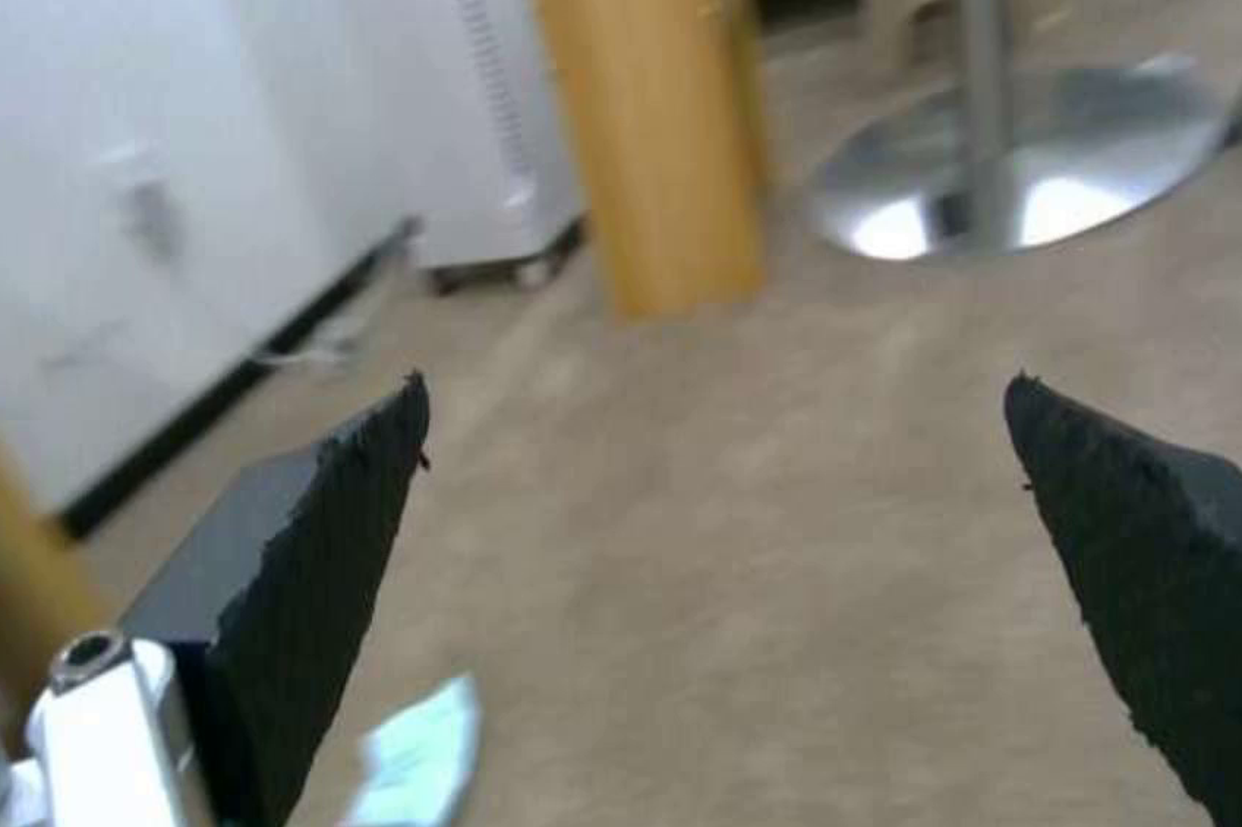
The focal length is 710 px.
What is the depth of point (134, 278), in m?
1.256
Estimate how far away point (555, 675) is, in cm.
65.2
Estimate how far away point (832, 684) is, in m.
0.554
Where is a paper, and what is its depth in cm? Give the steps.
Position in the image: (412, 769)
Endpoints: (362, 745), (472, 776)
Apparent span = √((472 − 362)² + (776 − 745)²) = 114 px
Actual span ≈ 10.4 cm
Distance from the camera = focal length × actual span ÷ apparent span = 710 × 10.4 ÷ 114 = 64.8 cm
